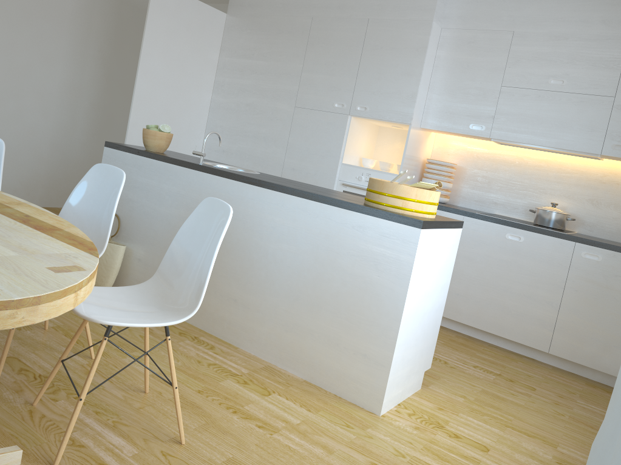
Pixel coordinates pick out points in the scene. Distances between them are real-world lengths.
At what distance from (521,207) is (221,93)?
3143mm

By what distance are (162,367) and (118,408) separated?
1.45 ft

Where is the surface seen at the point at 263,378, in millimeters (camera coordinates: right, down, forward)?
(-235, 729, 2747)

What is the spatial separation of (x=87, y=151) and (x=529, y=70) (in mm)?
4711

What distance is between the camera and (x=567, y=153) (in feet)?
13.6

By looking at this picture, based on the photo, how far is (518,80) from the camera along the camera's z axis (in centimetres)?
411

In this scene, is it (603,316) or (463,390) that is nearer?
(463,390)

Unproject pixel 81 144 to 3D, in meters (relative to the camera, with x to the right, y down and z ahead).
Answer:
(-2.58, -0.99, 6.01)

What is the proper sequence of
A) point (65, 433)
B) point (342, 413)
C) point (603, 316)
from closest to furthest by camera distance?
point (65, 433) → point (342, 413) → point (603, 316)

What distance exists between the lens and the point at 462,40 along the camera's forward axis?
4.34m

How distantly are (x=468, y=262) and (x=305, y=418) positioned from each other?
7.24 ft

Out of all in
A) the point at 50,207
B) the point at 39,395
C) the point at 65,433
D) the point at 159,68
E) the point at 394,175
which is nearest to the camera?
the point at 65,433

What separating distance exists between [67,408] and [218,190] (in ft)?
4.72

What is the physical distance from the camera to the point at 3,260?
138cm

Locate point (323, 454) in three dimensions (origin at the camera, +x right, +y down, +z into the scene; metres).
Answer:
(0.05, 0.87, 2.17)

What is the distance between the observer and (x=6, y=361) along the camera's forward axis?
93.7 inches

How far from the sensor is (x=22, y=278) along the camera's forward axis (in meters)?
1.28

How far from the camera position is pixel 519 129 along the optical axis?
162 inches

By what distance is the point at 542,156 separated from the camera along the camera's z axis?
173 inches

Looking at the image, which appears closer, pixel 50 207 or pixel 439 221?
pixel 439 221

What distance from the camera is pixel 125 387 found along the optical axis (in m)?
2.37

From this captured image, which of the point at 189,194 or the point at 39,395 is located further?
the point at 189,194

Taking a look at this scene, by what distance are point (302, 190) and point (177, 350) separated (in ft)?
3.50
